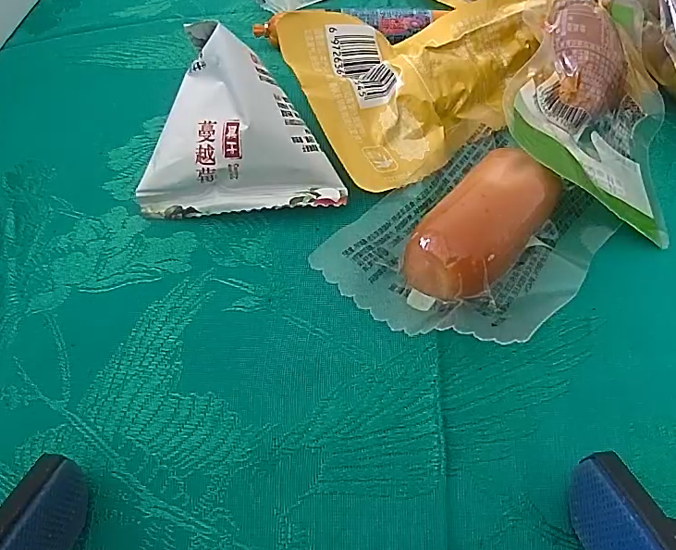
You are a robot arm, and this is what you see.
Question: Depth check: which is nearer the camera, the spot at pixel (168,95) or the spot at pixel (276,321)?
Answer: The spot at pixel (276,321)

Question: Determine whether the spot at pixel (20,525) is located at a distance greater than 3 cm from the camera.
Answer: Yes

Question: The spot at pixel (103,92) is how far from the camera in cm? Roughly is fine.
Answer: 20 cm

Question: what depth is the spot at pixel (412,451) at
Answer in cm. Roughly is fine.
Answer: 12 cm

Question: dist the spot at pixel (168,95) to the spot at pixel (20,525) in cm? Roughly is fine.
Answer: 16 cm

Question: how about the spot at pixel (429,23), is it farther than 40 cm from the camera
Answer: No

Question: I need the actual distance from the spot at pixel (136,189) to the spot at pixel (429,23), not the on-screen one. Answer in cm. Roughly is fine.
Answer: 13 cm

